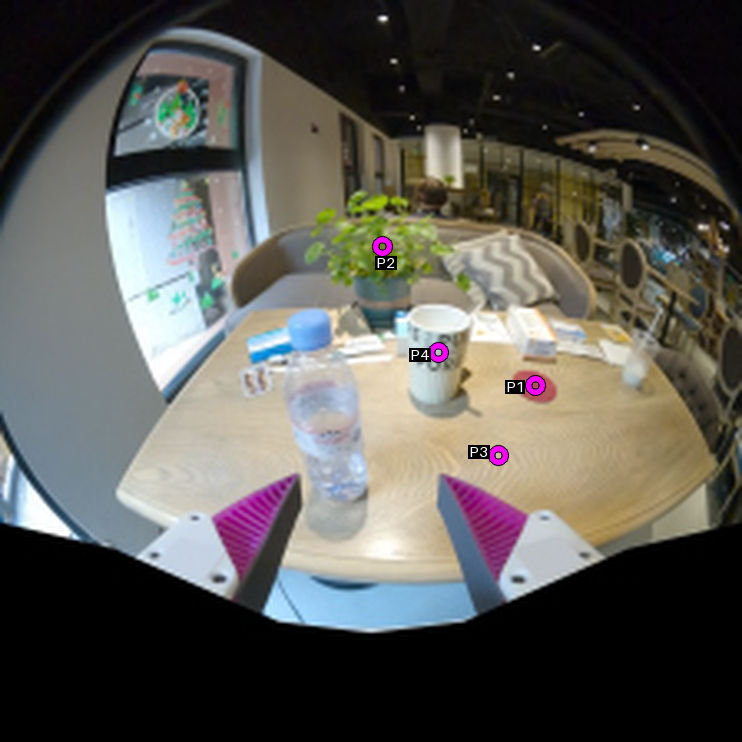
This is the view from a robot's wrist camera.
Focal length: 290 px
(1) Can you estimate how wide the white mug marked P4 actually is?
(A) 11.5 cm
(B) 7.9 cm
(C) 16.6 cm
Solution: B
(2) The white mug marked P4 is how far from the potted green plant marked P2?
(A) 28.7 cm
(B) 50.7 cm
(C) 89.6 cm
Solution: A
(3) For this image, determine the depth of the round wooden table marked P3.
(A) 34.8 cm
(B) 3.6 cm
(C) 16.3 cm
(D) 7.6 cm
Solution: A
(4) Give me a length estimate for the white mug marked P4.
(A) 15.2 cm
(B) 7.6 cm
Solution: A
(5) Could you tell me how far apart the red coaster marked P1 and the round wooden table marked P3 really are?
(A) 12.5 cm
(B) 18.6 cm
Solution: B
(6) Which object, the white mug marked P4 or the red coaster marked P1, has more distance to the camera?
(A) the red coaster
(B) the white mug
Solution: A
